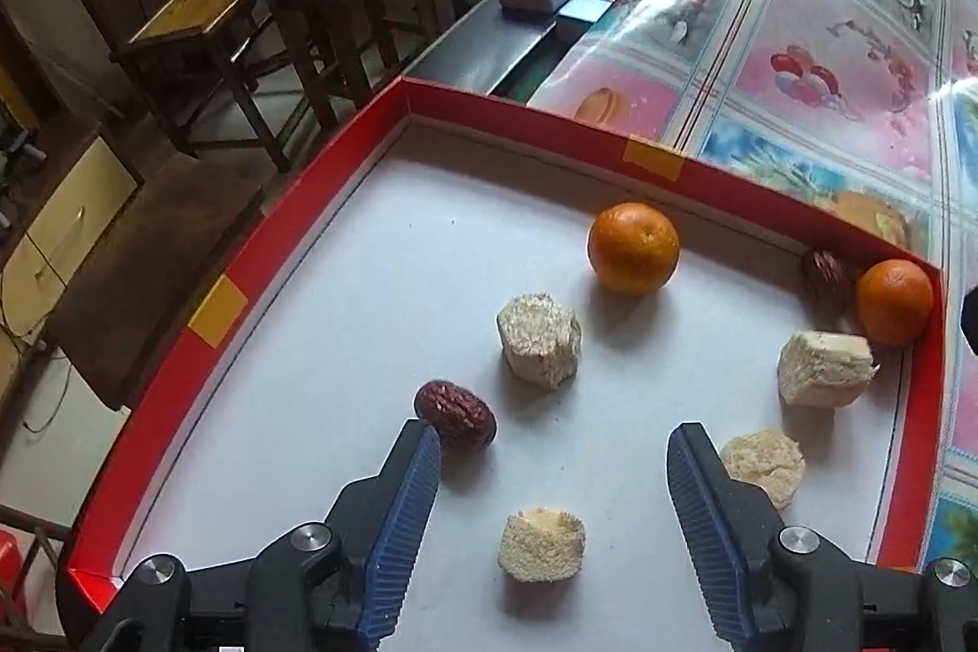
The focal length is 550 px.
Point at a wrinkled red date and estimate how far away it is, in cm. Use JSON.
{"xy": [452, 409], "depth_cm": 16.5}
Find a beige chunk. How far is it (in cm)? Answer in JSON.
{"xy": [767, 461], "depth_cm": 15.9}
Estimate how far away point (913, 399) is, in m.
0.175
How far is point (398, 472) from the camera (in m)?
0.098
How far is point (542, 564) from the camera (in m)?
0.147
